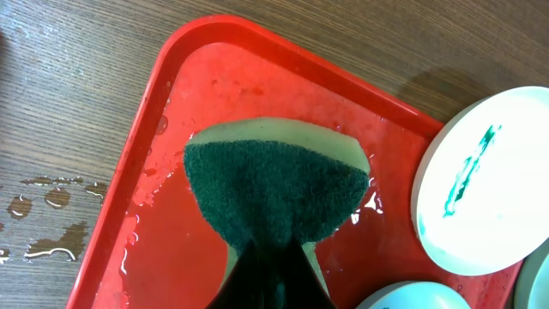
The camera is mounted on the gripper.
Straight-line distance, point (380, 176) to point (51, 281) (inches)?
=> It comes to 10.5 in.
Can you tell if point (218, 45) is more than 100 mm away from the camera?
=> yes
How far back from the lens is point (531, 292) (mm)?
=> Roughly 309 mm from the viewpoint.
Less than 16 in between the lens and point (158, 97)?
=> yes
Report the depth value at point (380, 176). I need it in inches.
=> It's about 9.9 in away.
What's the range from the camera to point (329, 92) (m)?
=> It's about 0.227 m away.
